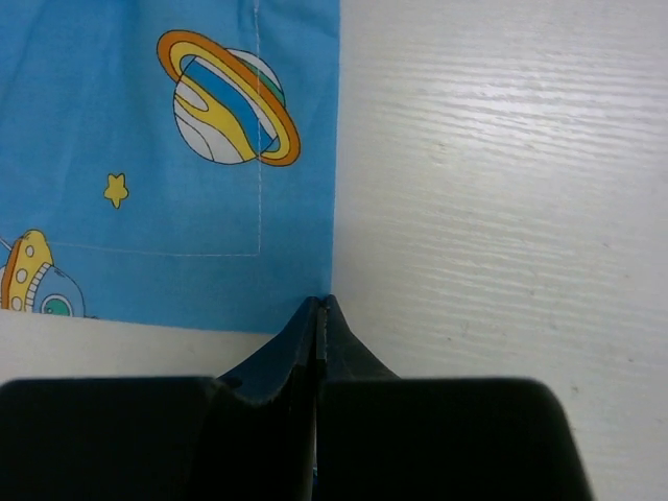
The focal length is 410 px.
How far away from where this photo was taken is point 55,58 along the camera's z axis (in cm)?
14.8

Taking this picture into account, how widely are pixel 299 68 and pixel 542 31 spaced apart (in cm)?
7.9

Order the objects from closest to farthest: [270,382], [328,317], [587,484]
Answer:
[587,484] → [270,382] → [328,317]

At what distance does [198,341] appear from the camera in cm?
15.9

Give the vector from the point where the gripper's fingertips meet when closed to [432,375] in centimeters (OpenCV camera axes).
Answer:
(4.0, 2.5, 0.0)

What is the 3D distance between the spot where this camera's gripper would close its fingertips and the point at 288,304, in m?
0.01

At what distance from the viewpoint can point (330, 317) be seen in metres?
0.12

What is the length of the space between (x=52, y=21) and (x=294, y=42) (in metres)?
0.09

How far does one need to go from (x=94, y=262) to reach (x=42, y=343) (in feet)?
0.14

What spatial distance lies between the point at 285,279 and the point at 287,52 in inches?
3.06

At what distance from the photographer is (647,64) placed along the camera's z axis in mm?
128

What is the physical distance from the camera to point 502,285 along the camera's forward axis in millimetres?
142

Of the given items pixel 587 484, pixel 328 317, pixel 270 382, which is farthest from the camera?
pixel 328 317

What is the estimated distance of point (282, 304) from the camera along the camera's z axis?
0.15m

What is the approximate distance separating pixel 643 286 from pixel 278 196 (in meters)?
0.13

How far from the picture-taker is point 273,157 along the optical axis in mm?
144

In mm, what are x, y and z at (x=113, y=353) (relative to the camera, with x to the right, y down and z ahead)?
(-89, 40, 164)

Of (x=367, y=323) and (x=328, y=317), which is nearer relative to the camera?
(x=328, y=317)

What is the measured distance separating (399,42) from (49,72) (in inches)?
4.97

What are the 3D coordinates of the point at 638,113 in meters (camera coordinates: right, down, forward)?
(0.097, -0.045, 0.130)

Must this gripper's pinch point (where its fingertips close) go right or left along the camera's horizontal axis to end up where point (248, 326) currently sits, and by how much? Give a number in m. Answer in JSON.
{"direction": "left", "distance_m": 0.027}

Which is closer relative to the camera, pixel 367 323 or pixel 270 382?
pixel 270 382

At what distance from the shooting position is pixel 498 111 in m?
0.14

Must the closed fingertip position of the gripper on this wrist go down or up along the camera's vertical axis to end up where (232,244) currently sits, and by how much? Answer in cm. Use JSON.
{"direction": "up", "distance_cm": 2.2}

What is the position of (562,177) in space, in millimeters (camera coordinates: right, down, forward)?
(75, -25, 136)

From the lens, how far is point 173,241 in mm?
152

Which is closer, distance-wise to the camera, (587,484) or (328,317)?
(587,484)
